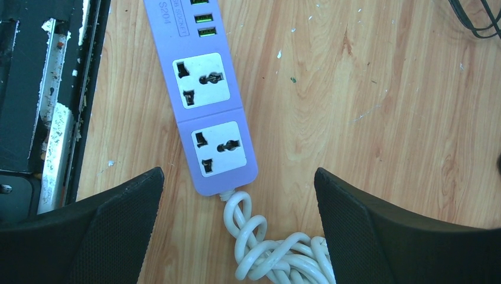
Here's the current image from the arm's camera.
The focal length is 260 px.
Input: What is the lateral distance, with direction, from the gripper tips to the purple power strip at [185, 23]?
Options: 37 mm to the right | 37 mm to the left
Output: 37 mm to the left
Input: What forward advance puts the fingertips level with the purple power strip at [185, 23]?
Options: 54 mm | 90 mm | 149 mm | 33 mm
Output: 90 mm
